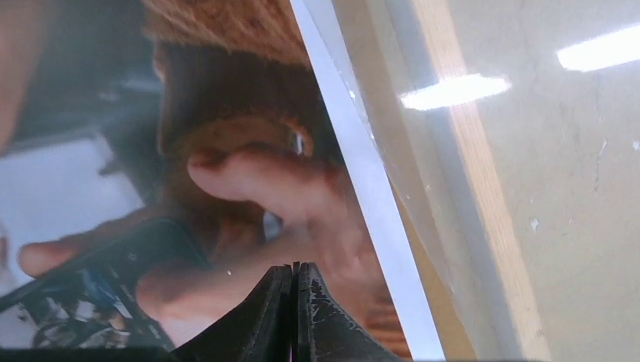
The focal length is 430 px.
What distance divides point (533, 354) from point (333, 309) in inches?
7.71

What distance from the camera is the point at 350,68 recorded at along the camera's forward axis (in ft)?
0.603

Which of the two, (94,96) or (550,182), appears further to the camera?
(550,182)

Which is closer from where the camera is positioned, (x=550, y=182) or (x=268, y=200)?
(x=268, y=200)

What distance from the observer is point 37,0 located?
0.501 ft

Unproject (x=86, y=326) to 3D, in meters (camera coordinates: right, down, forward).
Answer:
(-0.098, 0.061, 0.175)

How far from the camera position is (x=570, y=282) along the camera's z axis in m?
0.237

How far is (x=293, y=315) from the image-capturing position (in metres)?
0.097

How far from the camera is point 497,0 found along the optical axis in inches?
7.79

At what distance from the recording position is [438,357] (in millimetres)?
219

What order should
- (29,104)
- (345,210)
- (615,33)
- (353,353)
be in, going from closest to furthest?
1. (353,353)
2. (29,104)
3. (345,210)
4. (615,33)

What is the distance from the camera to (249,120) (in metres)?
0.177

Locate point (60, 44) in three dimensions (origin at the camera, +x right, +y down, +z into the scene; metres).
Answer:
(-0.094, -0.049, 0.157)

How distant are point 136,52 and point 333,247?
0.114 m

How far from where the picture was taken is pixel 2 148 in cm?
15.7

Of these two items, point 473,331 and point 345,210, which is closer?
point 345,210

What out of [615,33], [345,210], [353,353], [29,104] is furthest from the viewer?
[615,33]

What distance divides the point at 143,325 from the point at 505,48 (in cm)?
20.6

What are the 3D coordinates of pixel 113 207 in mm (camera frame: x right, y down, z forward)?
(-83, 11, 170)

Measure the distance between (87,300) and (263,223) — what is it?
0.079m

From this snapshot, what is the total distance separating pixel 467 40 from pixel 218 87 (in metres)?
0.113

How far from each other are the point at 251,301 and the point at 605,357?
254 mm

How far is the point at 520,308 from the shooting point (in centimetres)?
23.1
